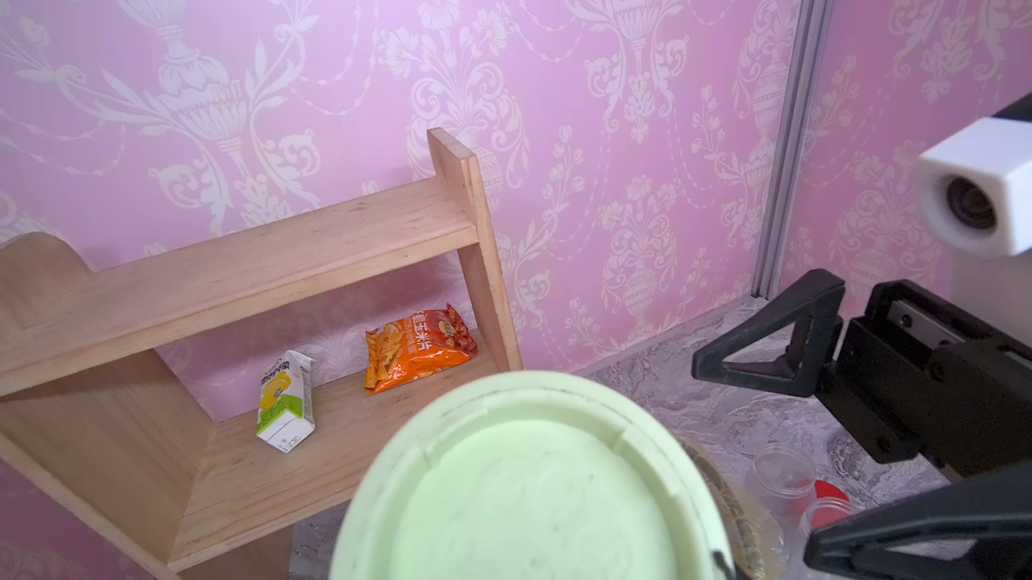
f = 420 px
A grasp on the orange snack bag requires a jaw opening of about 0.084 metres.
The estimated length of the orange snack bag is 0.135 metres.
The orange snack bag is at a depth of 0.545 metres.
